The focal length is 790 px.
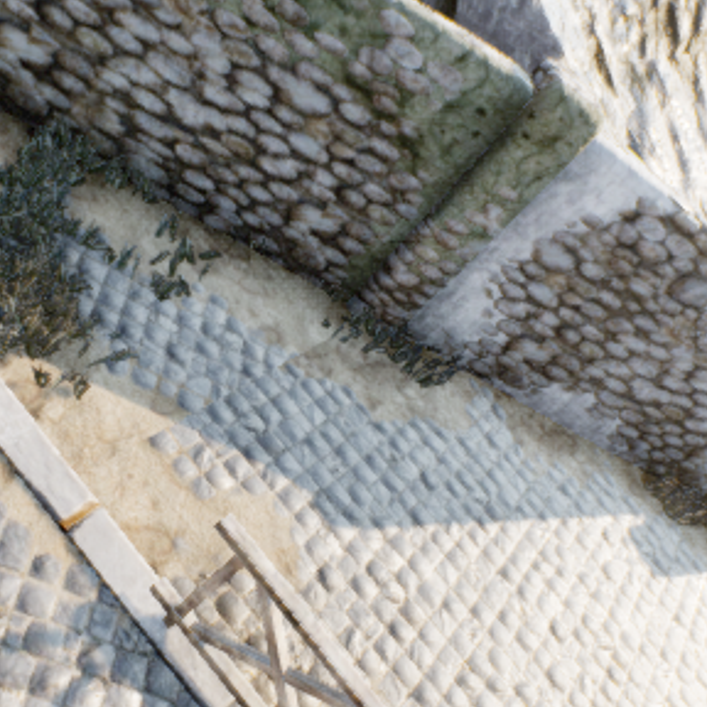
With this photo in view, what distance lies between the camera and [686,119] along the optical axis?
46.4 ft

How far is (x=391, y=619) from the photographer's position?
6758mm

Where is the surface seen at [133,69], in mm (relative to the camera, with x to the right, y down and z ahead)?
(-2107, -2643, 7530)

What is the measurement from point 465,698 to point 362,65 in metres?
5.75

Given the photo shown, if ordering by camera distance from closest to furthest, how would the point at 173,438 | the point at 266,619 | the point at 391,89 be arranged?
the point at 266,619, the point at 173,438, the point at 391,89

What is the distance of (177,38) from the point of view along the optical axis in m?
7.34

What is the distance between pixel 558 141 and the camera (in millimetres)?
7784

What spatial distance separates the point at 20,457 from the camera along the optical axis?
18.0 feet

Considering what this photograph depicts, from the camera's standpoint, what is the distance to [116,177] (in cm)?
794

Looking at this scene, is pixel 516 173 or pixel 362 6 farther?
pixel 516 173

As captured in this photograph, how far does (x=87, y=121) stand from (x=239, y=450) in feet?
12.2

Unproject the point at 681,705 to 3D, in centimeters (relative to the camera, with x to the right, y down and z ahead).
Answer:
(349, 382, 848)

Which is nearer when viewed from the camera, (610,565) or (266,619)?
(266,619)

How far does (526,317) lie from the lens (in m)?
9.42

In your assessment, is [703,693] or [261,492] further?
[703,693]

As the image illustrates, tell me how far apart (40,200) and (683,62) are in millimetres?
12061

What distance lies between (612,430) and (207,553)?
6516 mm

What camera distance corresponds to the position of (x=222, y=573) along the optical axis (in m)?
4.88

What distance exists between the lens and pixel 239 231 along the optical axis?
8.74m

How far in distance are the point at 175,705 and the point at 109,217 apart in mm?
4770

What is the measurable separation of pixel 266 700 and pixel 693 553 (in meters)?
7.22

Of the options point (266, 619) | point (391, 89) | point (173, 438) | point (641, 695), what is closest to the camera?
point (266, 619)

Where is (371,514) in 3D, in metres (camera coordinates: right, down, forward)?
(0.15, 1.56, 7.42)
